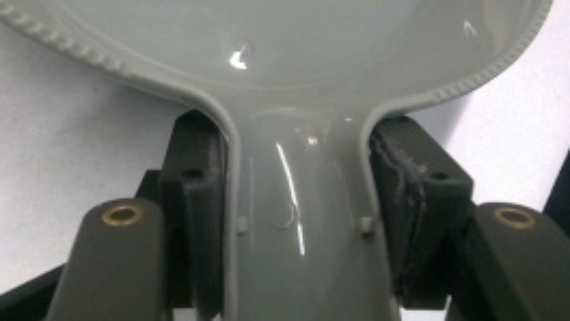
Measured from the camera, the spot at pixel (538,162) is 0.166 meters away.
The estimated depth of the spot at pixel (419,154) from the camera is 0.091 meters.
Seen from the camera, the spot at pixel (18,177) lies at a depth of 0.110 meters.
Measured point to point, the spot at pixel (147,231) and the spot at pixel (158,207) are 0.007 meters apart.
The spot at pixel (538,162) and the spot at pixel (419,154) are 0.097 meters apart.
The spot at pixel (471,283) and the spot at pixel (18,177) sit about 0.102 meters from each other.
